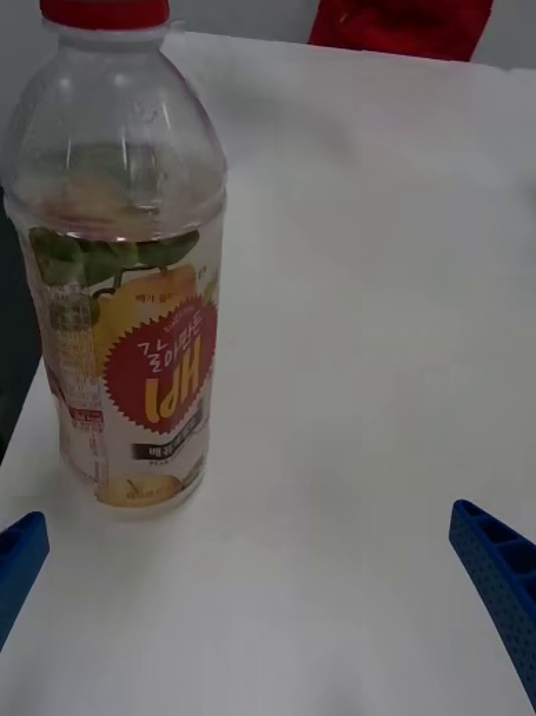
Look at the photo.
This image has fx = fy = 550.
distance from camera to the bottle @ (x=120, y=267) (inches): 6.0
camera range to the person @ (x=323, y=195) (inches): not in view
